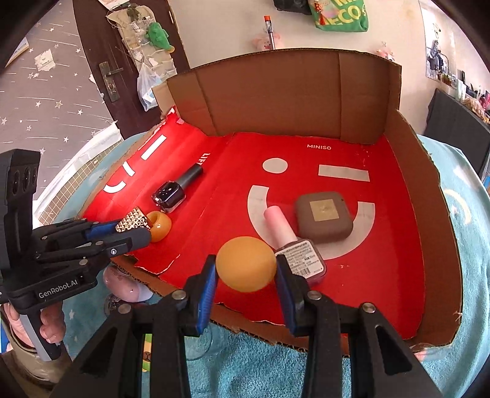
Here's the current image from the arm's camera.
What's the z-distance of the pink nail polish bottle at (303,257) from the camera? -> Approximately 12.8 centimetres.
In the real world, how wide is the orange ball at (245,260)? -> Approximately 3.7 centimetres.
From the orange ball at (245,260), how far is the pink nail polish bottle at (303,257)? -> Approximately 4.5 centimetres.
